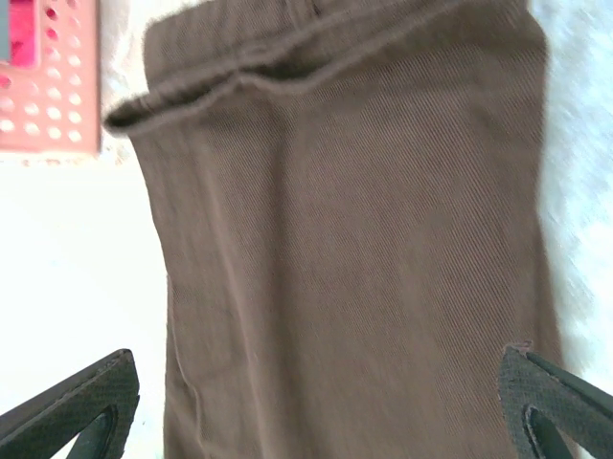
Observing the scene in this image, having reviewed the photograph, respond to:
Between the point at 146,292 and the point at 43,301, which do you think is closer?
the point at 146,292

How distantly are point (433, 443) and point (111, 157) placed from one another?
315 mm

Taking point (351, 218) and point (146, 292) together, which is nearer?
point (351, 218)

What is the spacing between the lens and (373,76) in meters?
0.17

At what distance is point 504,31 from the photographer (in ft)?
0.47

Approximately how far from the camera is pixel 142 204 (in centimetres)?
30.2

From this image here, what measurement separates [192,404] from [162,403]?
2.53 inches

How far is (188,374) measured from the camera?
252 mm

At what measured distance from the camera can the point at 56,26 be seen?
0.28 m

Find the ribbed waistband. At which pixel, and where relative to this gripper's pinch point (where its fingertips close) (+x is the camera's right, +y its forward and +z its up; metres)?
(196,46), offset (-0.068, 0.123, 0.143)

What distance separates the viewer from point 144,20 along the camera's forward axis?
0.941 feet

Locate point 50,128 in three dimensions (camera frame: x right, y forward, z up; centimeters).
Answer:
(-20.0, 28.7, 7.9)

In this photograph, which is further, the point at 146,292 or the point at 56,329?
the point at 56,329

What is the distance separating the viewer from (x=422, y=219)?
16.6cm

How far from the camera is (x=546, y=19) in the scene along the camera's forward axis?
154mm

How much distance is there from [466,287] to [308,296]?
0.08 m

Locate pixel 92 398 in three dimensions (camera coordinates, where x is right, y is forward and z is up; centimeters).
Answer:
(-4.4, 7.6, -3.4)

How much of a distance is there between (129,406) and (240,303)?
0.12 metres
